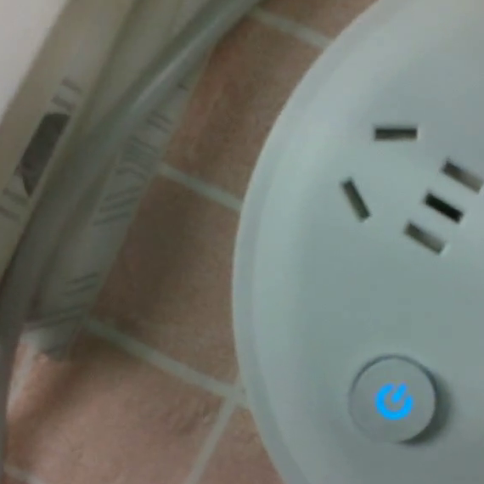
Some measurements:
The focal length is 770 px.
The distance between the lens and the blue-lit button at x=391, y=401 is 14 cm.
